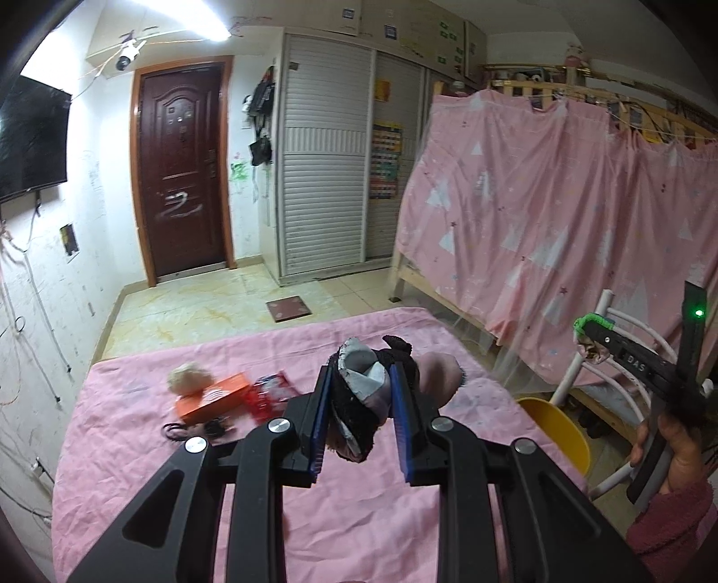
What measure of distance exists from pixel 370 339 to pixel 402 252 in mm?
1510

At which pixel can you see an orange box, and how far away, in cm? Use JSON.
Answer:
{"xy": [211, 399], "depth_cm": 25.3}

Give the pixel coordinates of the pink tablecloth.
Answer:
(135, 449)

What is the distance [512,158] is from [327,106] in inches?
52.86

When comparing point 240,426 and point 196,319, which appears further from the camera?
point 196,319

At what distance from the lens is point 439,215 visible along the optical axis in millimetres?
1522

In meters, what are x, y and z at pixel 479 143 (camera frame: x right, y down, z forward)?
(0.663, -0.909, 1.247)

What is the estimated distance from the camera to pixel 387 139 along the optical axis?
2.04 meters

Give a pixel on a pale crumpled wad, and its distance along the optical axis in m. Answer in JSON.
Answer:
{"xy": [189, 379], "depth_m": 0.250}

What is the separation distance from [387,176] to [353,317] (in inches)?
84.46

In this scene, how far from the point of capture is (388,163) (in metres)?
2.17

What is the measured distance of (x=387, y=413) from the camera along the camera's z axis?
0.339ft

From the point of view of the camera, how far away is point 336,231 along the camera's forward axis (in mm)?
2197

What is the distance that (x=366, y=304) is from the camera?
2006 mm

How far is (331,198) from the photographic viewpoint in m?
2.02

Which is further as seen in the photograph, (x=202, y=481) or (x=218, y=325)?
(x=218, y=325)

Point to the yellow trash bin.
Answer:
(557, 435)

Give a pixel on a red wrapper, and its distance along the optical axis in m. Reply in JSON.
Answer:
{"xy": [269, 393], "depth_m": 0.262}

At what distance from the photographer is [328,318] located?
182.0cm

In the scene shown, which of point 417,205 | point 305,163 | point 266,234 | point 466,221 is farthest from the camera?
point 266,234

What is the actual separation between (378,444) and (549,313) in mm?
1167

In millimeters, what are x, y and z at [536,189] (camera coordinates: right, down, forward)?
(846, -560, 1048)
